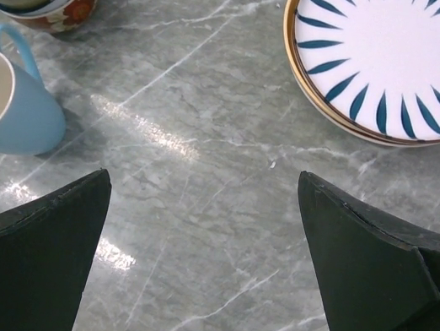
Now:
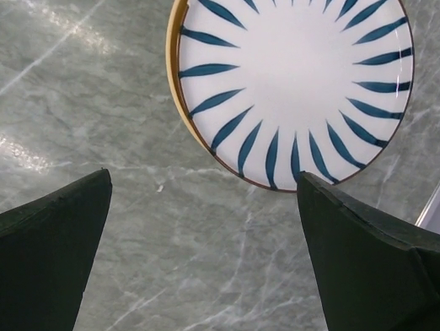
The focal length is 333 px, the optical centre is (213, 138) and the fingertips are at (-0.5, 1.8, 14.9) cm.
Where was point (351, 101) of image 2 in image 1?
out of view
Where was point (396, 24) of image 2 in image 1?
out of view
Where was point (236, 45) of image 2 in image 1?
[339, 27]
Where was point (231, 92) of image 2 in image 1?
[339, 61]
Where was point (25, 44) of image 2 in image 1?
[171, 52]
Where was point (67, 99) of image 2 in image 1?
[197, 89]
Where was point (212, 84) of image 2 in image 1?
[322, 54]
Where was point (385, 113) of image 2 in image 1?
out of view
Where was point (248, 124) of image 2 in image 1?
[356, 86]
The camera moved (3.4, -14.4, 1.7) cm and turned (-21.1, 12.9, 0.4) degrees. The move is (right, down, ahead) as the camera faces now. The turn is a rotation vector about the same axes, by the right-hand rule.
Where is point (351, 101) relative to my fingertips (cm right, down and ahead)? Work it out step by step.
Match in image 1: out of view, so can't triangulate
Depth ≈ 28.1 cm
Right of the camera = (x − centre x) × depth / focal length = (351 − 213) × 28.1 / 333 = 11.6 cm
Down from the camera = (y − centre y) × depth / focal length = (101 − 138) × 28.1 / 333 = -3.1 cm
Offset = (right, down, depth) − fingertips = (11.6, -3.1, 28.1) − (-0.5, 1.8, 14.9) = (12.1, -4.9, 13.2) cm
Between the fingers? no
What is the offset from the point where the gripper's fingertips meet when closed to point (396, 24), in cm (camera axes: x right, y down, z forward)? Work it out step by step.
Match in image 1: out of view, so can't triangulate
Depth ≈ 27.7 cm
Right of the camera ≈ 15.4 cm
Down from the camera ≈ -9.6 cm
Offset = (right, down, depth) − fingertips = (15.4, -9.6, 27.7) − (-0.5, 1.8, 14.9) = (15.9, -11.4, 12.8) cm
Between the fingers? no
